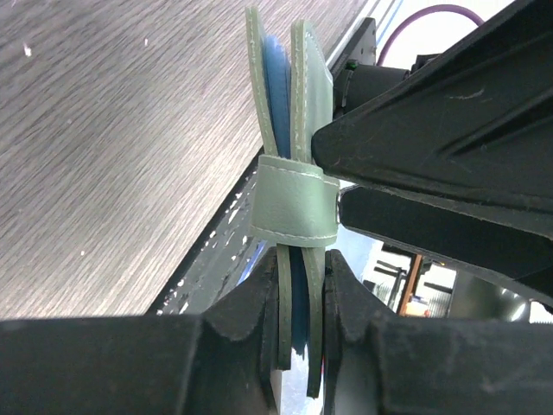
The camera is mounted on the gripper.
The front-to-back separation from pixel <54, 278> back to pixel <213, 178> is 3.0 inches.
Between pixel <482, 143> and pixel <245, 153>, the lens is nearest to pixel <482, 143>.
From the viewpoint of this photo, pixel <314, 122> is 4.0 inches away.
Given pixel <28, 68> and pixel <296, 284>, the farther one from the lens is pixel <28, 68>.
Going straight from pixel <314, 122> to pixel <245, 153> covers 6.2 inches.
Measured in 3D, the distance from pixel <28, 68> to pixel <213, 178> is 4.5 inches.
